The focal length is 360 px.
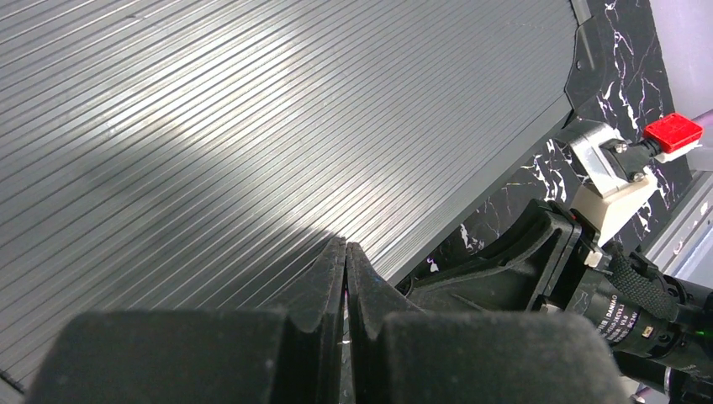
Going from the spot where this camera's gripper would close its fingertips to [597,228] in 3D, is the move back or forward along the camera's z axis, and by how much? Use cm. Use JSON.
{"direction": "forward", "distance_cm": 6.8}

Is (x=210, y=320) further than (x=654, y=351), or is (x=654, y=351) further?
(x=654, y=351)

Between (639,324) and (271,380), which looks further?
(639,324)

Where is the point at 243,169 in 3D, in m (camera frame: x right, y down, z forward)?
(-0.039, -0.013, 0.133)

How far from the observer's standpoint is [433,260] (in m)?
0.300

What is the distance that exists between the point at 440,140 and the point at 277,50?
82 mm

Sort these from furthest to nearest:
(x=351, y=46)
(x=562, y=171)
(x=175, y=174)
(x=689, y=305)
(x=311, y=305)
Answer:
(x=562, y=171)
(x=689, y=305)
(x=351, y=46)
(x=175, y=174)
(x=311, y=305)

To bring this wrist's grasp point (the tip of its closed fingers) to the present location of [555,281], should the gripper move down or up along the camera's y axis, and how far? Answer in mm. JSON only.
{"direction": "down", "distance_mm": 29}

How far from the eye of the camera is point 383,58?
0.155 m

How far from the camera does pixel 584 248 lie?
0.206m

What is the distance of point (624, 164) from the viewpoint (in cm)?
20.5

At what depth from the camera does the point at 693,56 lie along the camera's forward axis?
423 mm

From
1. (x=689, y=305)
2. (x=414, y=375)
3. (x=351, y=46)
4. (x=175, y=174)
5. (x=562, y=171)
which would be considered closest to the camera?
(x=414, y=375)

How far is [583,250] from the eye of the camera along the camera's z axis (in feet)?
0.675

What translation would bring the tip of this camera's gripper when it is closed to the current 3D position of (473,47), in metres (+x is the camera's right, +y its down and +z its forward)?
(0.063, -0.094, 0.026)

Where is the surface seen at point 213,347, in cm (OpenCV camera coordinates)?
(-1.2, 1.2, 3.2)

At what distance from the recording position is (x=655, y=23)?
40.4 centimetres

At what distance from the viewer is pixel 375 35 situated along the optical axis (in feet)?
0.503

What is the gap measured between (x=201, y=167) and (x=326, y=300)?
0.236 ft

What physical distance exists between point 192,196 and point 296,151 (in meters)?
0.041

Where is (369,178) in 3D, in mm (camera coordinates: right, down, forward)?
(8, -12, 154)

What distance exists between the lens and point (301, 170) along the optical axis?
0.467ft

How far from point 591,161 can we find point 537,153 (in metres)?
0.139

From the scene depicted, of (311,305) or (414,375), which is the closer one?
(414,375)

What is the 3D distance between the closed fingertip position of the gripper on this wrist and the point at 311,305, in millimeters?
68

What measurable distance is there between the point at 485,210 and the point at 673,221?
331mm

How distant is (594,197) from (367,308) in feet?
0.703
